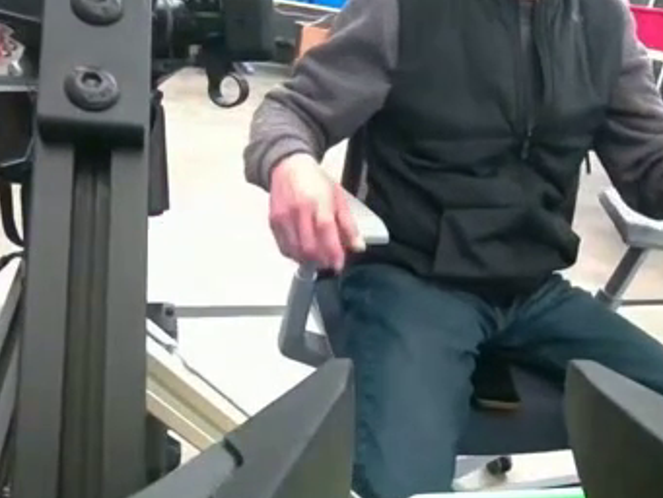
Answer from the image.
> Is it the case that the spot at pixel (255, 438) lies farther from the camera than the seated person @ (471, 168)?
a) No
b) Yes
a)
